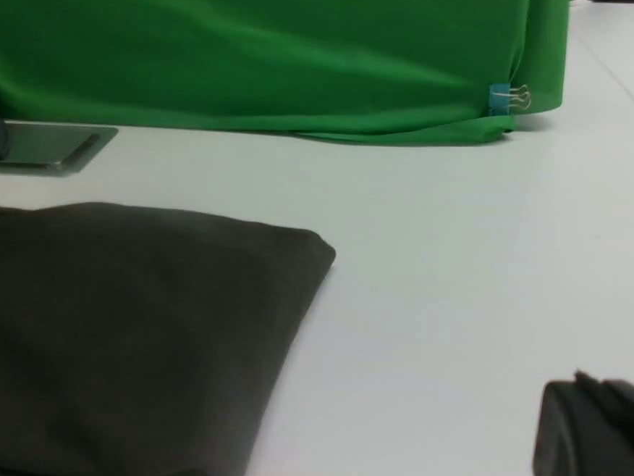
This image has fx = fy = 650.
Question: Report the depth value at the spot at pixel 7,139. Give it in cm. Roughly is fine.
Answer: 66

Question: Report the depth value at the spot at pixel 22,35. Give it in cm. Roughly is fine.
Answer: 66

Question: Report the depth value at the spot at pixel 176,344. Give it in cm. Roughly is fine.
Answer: 34

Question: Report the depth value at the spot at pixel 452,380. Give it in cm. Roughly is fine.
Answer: 35

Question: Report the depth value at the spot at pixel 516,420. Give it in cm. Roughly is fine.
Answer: 32

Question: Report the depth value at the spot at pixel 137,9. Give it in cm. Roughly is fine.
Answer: 64

